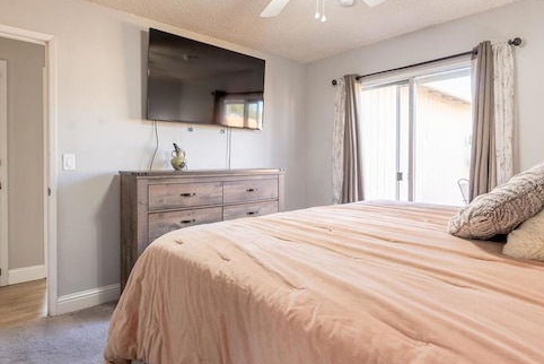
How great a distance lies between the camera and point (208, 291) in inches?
38.9

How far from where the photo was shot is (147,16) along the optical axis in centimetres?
276

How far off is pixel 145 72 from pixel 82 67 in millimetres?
522

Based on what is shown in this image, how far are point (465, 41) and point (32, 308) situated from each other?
4423 millimetres

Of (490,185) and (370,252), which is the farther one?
(490,185)

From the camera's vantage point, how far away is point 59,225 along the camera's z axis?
2.43 meters

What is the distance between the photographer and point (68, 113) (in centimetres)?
242

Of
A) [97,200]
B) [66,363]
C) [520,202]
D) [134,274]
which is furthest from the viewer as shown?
[97,200]

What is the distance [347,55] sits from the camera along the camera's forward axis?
12.7 feet

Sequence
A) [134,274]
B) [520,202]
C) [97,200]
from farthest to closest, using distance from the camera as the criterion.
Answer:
[97,200] > [134,274] > [520,202]

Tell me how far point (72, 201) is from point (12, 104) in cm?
143

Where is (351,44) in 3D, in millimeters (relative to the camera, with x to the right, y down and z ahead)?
(901, -1575, 3629)

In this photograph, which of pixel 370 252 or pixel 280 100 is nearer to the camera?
pixel 370 252

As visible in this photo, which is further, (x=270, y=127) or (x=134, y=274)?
(x=270, y=127)

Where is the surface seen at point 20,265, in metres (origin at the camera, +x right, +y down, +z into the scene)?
(-2.53, 0.83, 3.11)

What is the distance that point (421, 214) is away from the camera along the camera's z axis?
187 centimetres

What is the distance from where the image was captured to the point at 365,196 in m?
3.82

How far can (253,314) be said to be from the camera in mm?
840

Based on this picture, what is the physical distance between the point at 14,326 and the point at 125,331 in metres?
1.61

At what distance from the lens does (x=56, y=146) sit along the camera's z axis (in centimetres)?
237

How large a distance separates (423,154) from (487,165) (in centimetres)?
70

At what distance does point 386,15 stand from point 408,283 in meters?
2.78

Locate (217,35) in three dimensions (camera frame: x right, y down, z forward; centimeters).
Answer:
(-58, -155, 326)
